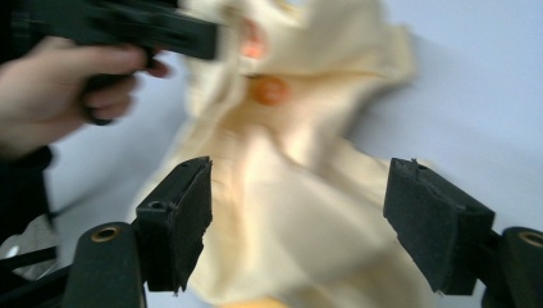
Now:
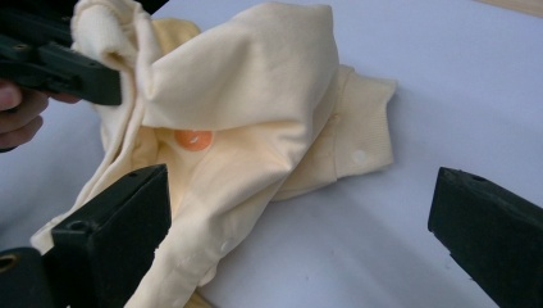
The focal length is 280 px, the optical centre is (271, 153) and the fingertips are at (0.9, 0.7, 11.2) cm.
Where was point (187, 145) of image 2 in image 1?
[266, 101]
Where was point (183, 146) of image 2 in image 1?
[261, 103]
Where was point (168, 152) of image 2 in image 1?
[247, 110]
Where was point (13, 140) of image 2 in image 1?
[116, 112]
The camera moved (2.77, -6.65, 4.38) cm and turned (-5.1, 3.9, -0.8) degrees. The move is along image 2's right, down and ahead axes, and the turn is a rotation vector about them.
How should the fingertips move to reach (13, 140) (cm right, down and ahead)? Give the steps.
In image 1: (116, 112)
Lens distortion: small
Corrected for the turn = (116, 112) rotated by (5.1, -3.9, 0.8) degrees = (88, 81)
Disparity in x = 88 − 13 = 75 px
Pixels from centre = 88 − 271 = -183 px
Depth = (focal length × move right − pixels from centre × move ahead) / disparity = (280 × 2.77 − (-183) × 4.38) / 75 = (775.6 − (-801.54)) / 75 = 1577.14 / 75 = 21.0 cm
Right of the camera ≈ -19.6 cm
Down from the camera ≈ -1.0 cm
Offset = (right, down, depth) − fingertips = (-19.6, -1.0, 21.0) − (0.9, 0.7, 11.2) = (-20.5, -1.7, 9.8) cm
If I closed now, would that point be between the fingertips? no
